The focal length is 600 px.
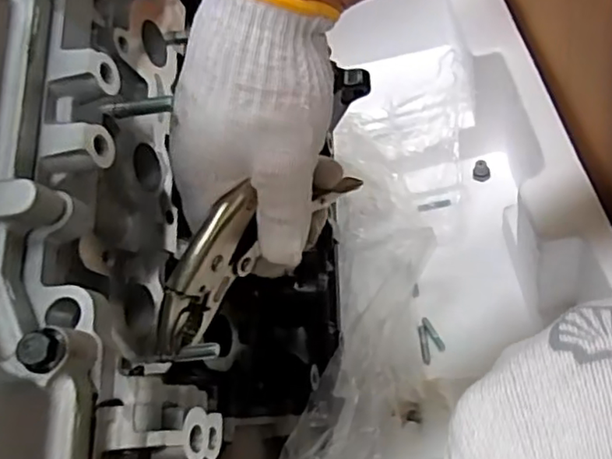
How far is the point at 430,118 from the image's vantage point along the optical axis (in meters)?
0.804

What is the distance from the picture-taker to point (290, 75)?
0.280 metres

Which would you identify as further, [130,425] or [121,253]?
[121,253]

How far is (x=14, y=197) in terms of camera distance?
0.733ft

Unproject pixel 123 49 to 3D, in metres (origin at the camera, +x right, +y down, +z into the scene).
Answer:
(-0.088, -0.092, 0.336)

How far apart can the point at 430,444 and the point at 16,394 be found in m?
0.420

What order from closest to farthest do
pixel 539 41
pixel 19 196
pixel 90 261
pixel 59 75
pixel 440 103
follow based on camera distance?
pixel 19 196 < pixel 59 75 < pixel 90 261 < pixel 539 41 < pixel 440 103

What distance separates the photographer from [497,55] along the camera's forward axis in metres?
0.679

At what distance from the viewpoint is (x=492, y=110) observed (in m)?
0.739

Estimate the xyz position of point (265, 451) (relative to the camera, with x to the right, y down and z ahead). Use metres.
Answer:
(-0.024, 0.158, 0.441)

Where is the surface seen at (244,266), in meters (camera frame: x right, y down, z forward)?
(-0.030, 0.021, 0.349)

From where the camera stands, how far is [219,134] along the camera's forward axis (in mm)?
289

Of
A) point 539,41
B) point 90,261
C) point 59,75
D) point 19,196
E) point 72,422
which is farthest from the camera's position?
point 539,41

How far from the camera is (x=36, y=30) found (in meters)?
0.255

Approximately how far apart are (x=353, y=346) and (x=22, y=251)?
0.331m

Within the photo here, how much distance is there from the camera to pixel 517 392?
0.165 metres

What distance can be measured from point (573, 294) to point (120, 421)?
0.499 meters

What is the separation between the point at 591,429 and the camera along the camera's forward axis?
0.469ft

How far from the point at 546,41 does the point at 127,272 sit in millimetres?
490

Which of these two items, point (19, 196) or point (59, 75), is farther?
point (59, 75)

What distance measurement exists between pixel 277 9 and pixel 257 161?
6.9cm

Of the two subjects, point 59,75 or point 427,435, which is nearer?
point 59,75

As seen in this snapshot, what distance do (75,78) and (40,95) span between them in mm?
14
